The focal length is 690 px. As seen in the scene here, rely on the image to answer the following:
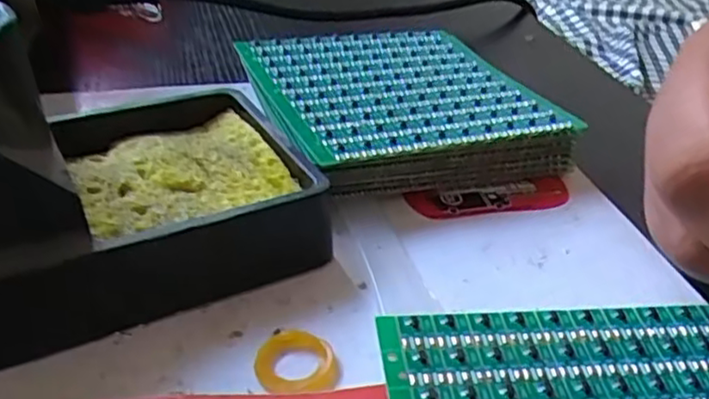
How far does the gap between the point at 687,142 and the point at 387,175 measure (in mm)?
96

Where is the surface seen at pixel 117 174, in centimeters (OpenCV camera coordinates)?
(-6.6, -0.7, 19.0)

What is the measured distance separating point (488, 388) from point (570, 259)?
0.068m

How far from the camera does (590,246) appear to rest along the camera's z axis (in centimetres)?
20.6

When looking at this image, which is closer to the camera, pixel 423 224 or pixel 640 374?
pixel 640 374

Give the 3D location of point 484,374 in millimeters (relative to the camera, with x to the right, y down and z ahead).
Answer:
(29, 38, 150)

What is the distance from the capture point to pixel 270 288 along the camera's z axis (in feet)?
0.599

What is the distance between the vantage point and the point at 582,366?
154mm

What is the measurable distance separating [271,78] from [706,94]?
15.1cm

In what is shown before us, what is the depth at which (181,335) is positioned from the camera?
166 millimetres

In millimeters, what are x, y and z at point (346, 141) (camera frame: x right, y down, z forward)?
(-2, -17, 206)

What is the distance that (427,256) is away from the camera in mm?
195

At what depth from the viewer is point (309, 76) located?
0.824 feet

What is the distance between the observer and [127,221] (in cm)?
17.5

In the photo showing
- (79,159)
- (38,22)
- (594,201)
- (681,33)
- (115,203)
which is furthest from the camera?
(681,33)

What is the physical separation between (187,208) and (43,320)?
0.044 metres

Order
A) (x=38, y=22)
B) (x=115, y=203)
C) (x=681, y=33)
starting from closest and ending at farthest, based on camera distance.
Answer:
(x=115, y=203) < (x=38, y=22) < (x=681, y=33)

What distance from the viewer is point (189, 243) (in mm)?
164

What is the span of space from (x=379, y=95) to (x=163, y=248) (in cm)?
10.6

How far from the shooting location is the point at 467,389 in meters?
0.146

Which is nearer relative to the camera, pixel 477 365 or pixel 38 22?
pixel 477 365

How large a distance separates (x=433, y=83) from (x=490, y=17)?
151 millimetres

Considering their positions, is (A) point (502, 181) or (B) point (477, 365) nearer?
(B) point (477, 365)
